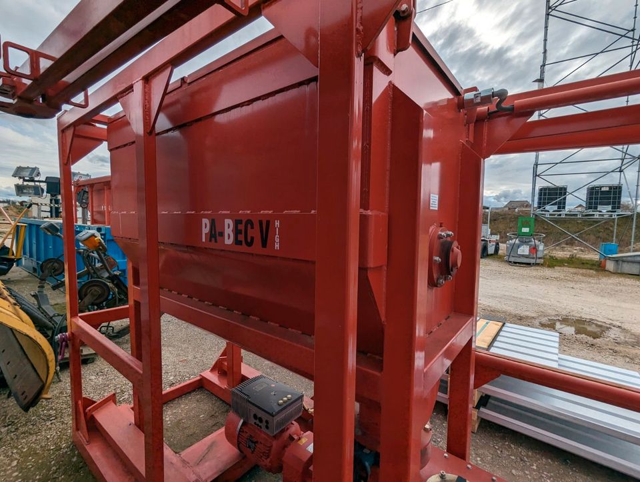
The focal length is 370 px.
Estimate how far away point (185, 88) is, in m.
2.031
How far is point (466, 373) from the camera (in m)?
2.179
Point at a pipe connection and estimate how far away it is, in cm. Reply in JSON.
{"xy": [487, 99], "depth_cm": 180.8}
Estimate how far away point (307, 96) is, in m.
1.592
